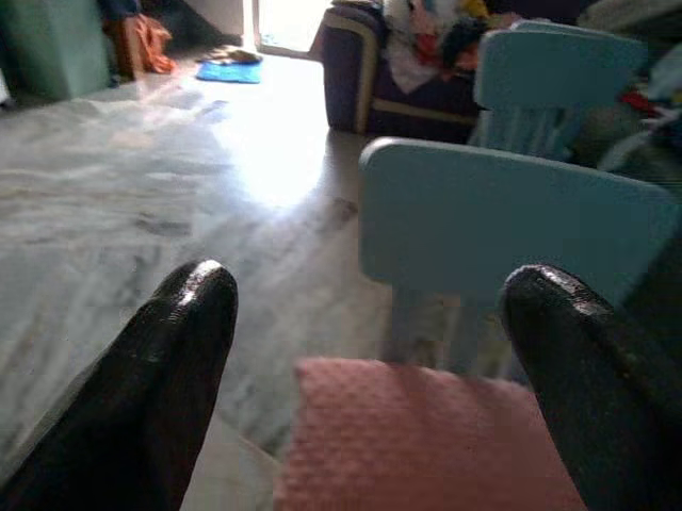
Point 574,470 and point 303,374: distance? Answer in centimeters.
56.3cm

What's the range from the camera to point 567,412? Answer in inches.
3.2in

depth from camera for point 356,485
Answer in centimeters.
48.2cm

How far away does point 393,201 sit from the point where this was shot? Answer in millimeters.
531mm

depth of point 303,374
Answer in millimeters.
621mm

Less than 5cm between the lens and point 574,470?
no

